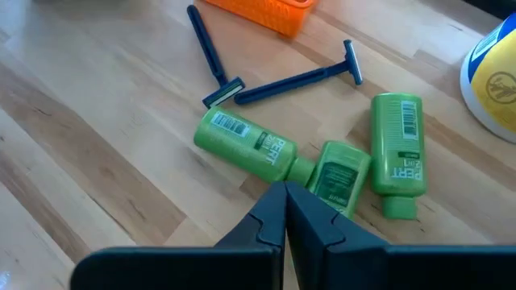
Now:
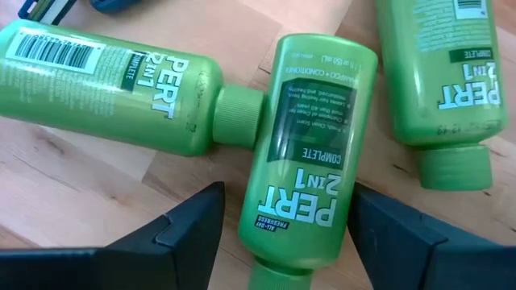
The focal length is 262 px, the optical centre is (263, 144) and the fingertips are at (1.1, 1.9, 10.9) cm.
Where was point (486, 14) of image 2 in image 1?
[417, 138]
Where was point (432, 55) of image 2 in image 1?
[390, 152]
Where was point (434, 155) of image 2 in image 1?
[390, 200]
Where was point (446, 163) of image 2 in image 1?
[394, 205]
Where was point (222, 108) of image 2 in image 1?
[296, 167]
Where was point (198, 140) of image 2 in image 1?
[281, 177]
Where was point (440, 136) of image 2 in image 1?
[391, 190]
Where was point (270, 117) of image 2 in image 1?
[316, 176]
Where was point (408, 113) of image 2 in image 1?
[378, 177]
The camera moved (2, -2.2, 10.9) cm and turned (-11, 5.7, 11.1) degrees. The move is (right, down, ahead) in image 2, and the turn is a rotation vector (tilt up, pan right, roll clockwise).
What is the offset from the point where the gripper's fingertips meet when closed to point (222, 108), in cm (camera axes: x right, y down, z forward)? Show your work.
In image 1: (296, 167)
Lens distortion: small
With the camera's turn undone = (296, 167) rotated by (11, -5.7, -11.1) degrees = (269, 113)
Parallax in x = 269 - 222 = 47 px
Pixels from centre = 269 - 263 = 6 px
Depth = (focal length * move right - pixels from centre * move ahead) / parallax = (262 * 2 - 6 * 10.9) / 47 = (524 - 65.4) / 47 = 458.6 / 47 = 9.8 cm
Right of the camera = (x - centre x) * depth / focal length = (222 - 263) * 9.8 / 262 = -1.5 cm
Down from the camera = (y - centre y) * depth / focal length = (108 - 144) * 9.8 / 262 = -1.3 cm
From the fingertips = (right, down, depth) - fingertips = (-1.5, -1.3, 9.8) - (1.1, 1.9, 10.9) = (-2.6, -3.2, -1.1) cm
Between the fingers? no
